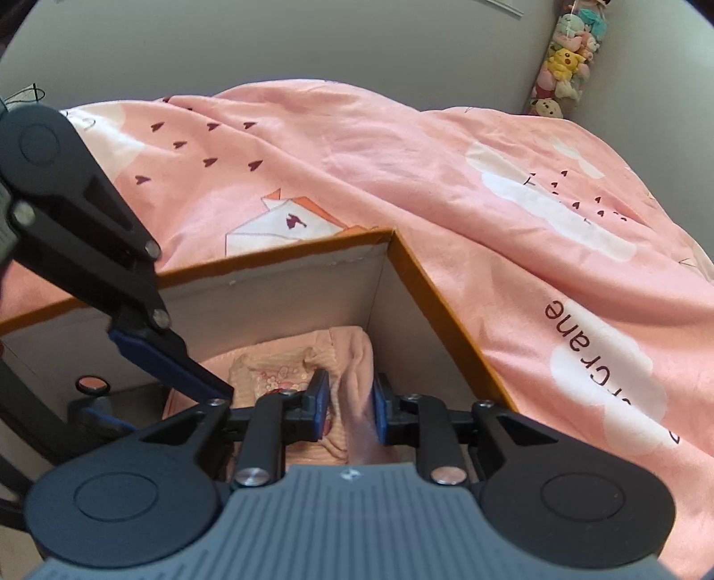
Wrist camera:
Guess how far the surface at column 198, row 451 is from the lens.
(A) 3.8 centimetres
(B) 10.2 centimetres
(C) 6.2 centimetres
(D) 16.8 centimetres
(C) 6.2 centimetres
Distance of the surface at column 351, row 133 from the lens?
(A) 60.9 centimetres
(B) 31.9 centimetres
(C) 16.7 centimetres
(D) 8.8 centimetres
(B) 31.9 centimetres
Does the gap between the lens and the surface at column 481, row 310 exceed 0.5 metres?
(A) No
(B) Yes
(A) No
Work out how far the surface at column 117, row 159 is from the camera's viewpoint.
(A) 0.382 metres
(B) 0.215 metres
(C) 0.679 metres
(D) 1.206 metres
(B) 0.215 metres
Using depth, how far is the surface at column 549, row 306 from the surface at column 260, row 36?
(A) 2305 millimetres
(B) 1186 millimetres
(B) 1186 millimetres
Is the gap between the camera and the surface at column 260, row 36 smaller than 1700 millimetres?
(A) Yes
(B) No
(A) Yes
